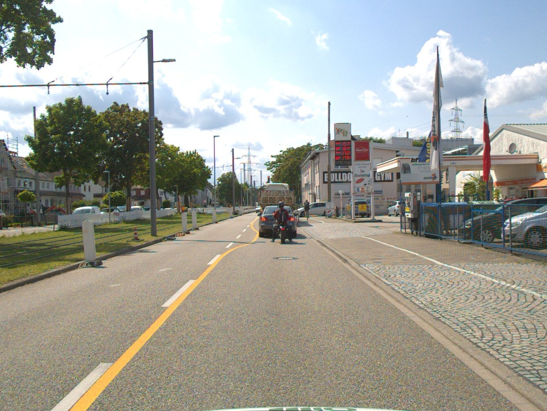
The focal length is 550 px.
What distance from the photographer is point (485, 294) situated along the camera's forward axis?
8.79 meters

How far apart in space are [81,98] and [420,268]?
1417 inches

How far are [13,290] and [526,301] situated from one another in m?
9.39

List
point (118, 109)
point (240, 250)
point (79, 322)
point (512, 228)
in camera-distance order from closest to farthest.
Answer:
1. point (79, 322)
2. point (512, 228)
3. point (240, 250)
4. point (118, 109)

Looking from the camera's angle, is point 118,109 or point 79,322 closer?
point 79,322

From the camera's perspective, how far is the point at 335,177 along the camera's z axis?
6777cm

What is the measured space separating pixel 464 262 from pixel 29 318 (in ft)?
32.1

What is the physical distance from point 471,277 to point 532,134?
1658 inches

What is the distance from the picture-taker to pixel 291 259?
51.2 feet

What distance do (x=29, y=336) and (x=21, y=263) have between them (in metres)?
11.1

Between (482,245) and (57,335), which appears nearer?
(57,335)

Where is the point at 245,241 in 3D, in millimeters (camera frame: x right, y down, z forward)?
(-1196, 1475, 23710)

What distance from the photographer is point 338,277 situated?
11.7 metres

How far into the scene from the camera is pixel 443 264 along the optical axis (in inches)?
506

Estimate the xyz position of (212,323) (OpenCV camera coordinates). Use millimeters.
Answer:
(-798, 1459, 7190)

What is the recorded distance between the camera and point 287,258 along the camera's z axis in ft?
52.8

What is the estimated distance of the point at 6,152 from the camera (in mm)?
69811

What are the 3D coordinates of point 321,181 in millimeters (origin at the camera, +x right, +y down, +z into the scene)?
(5889, -2797, 67779)

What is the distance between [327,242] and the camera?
21706 mm

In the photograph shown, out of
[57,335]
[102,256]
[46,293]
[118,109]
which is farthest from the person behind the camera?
[118,109]

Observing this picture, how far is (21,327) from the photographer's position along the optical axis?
725 cm

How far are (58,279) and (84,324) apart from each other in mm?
5837

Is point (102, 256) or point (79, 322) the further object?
point (102, 256)
